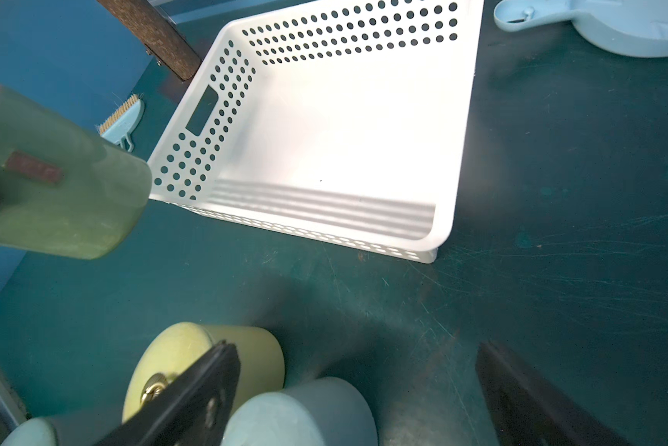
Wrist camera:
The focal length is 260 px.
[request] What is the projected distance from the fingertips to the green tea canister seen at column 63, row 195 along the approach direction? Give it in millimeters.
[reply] About 77 mm.
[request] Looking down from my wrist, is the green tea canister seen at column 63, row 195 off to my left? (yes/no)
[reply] Yes
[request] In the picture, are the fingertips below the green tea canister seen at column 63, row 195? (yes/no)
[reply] Yes.
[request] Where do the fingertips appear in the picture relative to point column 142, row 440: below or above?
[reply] Above.
